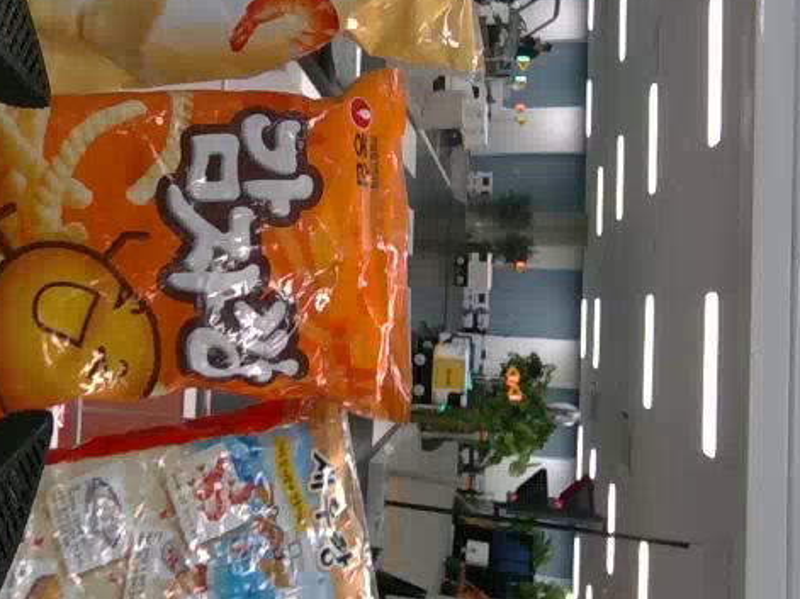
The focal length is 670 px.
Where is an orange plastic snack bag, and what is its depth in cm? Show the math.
Pixel: (123, 246)
Edge pixels: (156, 392), (157, 91)
Apparent size = √((157 - 156)² + (392 - 91)²) = 301 px
Actual size ≈ 13.1 cm
Distance from the camera = focal length × actual size / apparent size = 670 × 13.1 / 301 = 29.2 cm
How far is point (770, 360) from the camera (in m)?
0.27
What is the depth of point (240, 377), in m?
0.29
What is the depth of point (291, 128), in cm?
29.5
